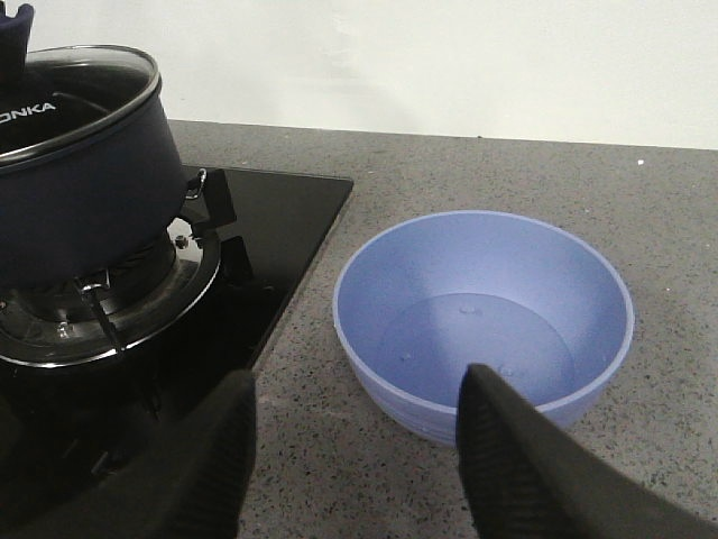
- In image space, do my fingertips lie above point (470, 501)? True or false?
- True.
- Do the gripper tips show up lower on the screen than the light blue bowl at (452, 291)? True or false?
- True.
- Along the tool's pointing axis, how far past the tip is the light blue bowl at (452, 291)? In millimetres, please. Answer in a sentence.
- The forward distance from the fingertips along the gripper's pointing direction to the light blue bowl at (452, 291) is 229 mm.
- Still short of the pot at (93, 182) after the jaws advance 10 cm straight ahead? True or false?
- True.
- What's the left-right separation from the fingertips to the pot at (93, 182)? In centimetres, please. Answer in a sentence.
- Relative to the jaws, the side-to-side position of the pot at (93, 182) is 15 cm left.
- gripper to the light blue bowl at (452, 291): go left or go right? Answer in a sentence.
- To center on the light blue bowl at (452, 291), the arm must translate right.
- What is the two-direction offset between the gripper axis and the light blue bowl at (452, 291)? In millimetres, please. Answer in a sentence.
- It's 61 mm right and 76 mm down in the gripper's frame.
